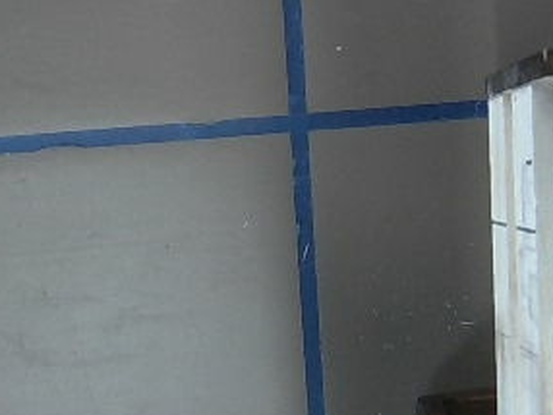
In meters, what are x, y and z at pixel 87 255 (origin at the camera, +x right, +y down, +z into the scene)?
(-0.107, 0.027, 0.507)

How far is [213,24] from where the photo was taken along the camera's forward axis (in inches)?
19.47

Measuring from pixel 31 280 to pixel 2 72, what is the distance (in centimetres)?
11.7

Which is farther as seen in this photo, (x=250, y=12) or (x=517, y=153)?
(x=250, y=12)

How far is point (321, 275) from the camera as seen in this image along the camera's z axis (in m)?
0.514

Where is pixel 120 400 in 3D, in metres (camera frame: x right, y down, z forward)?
(-0.091, 0.113, 0.518)

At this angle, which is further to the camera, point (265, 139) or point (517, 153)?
point (265, 139)

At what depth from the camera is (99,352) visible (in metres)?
0.514

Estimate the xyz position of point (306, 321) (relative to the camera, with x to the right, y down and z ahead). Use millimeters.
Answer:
(17, 65, 517)

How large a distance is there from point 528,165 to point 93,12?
10.10 inches

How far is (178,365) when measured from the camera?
20.36 inches

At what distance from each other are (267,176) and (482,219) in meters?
0.123

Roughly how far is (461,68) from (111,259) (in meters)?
0.221

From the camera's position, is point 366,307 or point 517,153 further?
point 366,307

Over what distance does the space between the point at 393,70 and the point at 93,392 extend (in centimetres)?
25.0

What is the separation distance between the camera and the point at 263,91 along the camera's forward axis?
500mm

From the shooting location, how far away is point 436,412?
0.497m

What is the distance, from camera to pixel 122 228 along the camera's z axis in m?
0.506

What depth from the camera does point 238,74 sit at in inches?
19.62

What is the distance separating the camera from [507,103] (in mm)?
371

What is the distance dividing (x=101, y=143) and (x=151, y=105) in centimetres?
3.5
